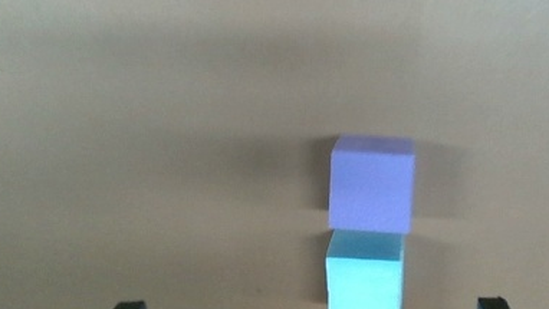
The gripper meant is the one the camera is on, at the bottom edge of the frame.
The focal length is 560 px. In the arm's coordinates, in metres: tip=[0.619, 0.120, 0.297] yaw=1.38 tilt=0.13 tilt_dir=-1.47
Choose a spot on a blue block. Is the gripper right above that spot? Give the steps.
Blue block: at (364, 260)
Going straight down, the gripper lands at: (380, 121)
Gap right in the picture ≈ -0.009 m
Gap up in the picture ≈ -0.095 m
Picture right, in the arm's axes = (cos(yaw), sin(yaw)) = (cos(1.38), sin(1.38)) = (0.190, 0.982)
Picture up, in the arm's axes = (-sin(yaw), cos(yaw)) = (-0.982, 0.190)
Move = gap right × picture right + gap up × picture up = -0.009 × (0.190, 0.982) + (-0.095) × (-0.982, 0.190) = (0.092, -0.027) m
Target = tip + move = (0.619, 0.120) + (0.092, -0.027) = (0.711, 0.093) m
Distance to move = √(0.092² + (-0.027)²) = 0.096 m
Lined up (within 0.02 m)? 0.096 ≥ 0.02, so no
